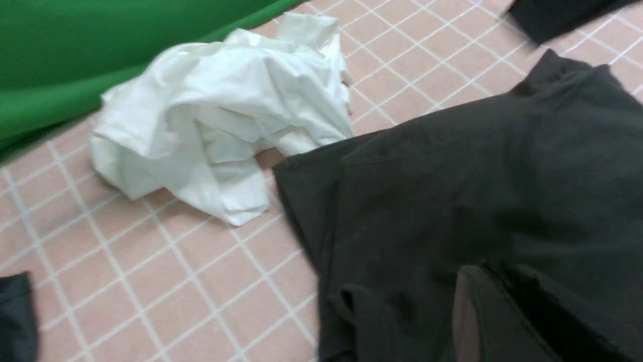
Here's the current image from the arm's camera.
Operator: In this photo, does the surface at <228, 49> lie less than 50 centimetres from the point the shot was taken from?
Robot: yes
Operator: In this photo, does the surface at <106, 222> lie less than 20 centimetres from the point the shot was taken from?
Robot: no
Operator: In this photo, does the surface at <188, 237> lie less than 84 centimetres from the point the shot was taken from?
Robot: yes
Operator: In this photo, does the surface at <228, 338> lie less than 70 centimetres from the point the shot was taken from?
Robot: yes
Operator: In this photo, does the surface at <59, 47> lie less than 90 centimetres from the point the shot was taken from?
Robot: yes
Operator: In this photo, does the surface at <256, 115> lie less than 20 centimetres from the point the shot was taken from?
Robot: no
